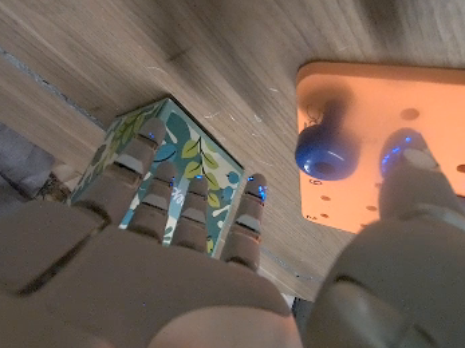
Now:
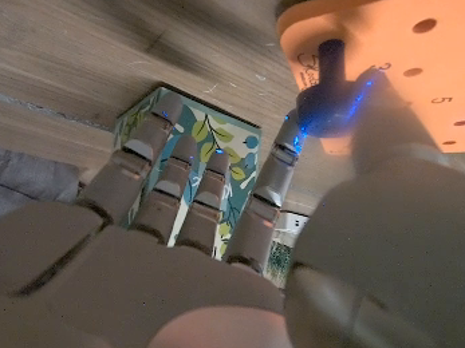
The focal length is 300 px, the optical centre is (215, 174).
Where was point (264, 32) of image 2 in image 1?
[272, 77]
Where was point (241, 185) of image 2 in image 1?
[214, 213]
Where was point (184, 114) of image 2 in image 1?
[180, 131]
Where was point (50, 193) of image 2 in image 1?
[17, 173]
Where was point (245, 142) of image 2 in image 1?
[228, 175]
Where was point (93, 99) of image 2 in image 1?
[100, 91]
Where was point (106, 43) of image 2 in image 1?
[134, 41]
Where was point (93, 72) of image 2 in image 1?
[111, 65]
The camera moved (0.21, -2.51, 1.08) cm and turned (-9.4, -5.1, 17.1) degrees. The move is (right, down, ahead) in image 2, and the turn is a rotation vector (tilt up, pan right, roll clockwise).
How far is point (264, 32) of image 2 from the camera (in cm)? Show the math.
Match in image 1: (272, 77)
Lens distortion: small, but non-square pixels can throw off triangulation
Estimated depth ≈ 16.5 cm
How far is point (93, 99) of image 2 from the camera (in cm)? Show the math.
Match in image 1: (100, 91)
Lens distortion: small, but non-square pixels can throw off triangulation
Estimated depth ≈ 27.6 cm
